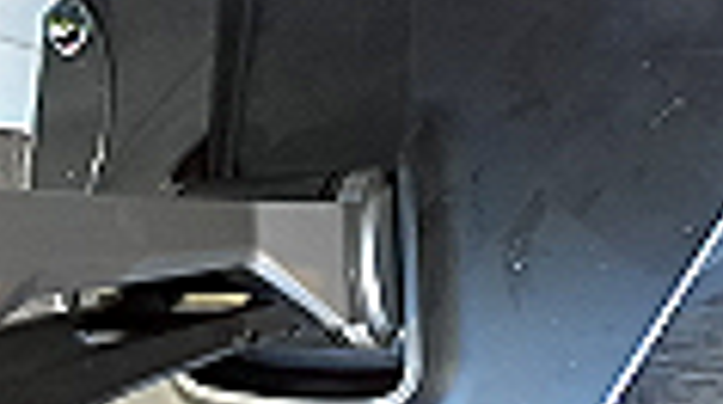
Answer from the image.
[INFO] the surface at (640, 290) camera depth: 34.5 centimeters
[INFO] depth reading for the surface at (352, 174): 36.2 centimeters
[INFO] closer to viewer the surface at (248, 211) vs the surface at (658, 370): the surface at (248, 211)
[INFO] the surface at (566, 64) camera range: 38.4 centimeters
[INFO] distance camera to the surface at (511, 70): 39.7 centimeters
[INFO] the surface at (211, 33) camera distance: 50.2 centimeters
[INFO] real distance the surface at (566, 64) to the surface at (248, 211): 26.1 centimeters
